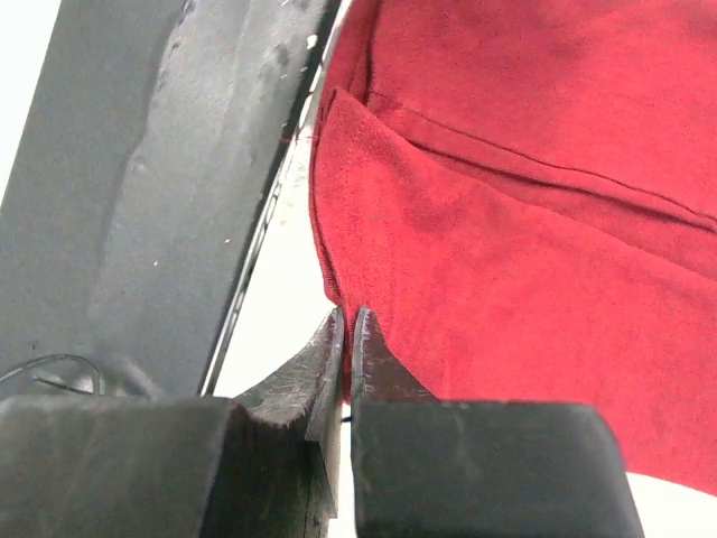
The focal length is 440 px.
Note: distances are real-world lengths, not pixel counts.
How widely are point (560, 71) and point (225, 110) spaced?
0.165 meters

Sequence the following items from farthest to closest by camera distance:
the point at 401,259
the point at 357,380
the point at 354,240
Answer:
the point at 401,259
the point at 354,240
the point at 357,380

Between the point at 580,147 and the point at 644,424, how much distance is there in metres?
0.144

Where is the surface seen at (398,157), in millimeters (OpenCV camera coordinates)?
(14, -51, 205)

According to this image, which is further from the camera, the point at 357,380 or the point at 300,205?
the point at 300,205

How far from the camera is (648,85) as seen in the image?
21.7 centimetres

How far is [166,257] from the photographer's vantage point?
21.5 centimetres

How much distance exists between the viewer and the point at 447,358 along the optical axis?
0.216 meters

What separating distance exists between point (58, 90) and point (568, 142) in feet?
0.806

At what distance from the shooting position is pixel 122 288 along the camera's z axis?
8.43 inches

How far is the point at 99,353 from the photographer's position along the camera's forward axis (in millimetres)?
216

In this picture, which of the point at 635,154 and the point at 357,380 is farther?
the point at 635,154

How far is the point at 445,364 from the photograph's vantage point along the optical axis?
21.5 centimetres

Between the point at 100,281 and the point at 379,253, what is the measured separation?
5.41 inches

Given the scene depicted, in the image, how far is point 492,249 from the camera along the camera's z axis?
8.47 inches

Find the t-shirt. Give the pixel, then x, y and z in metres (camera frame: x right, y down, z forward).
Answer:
[504,223], at (0.067, -0.021, 0.214)

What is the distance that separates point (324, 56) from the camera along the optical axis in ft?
0.699

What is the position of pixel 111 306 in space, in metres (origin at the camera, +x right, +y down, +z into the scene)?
(-0.126, 0.020, 0.214)
